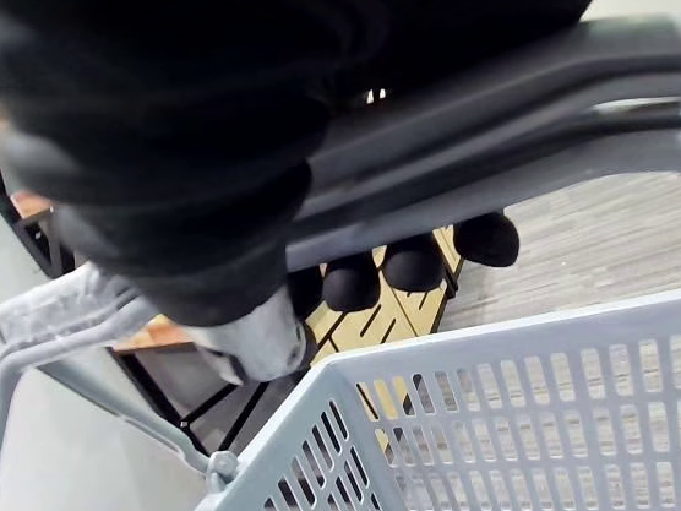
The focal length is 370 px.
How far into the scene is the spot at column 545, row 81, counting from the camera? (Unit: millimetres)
65 millimetres
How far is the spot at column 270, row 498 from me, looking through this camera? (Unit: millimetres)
216 millimetres
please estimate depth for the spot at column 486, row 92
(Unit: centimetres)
6.7 centimetres
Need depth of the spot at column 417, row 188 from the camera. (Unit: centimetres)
7.8 centimetres
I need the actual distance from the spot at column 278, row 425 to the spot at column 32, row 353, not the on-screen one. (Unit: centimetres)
17.2 centimetres
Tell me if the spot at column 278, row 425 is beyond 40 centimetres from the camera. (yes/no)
No
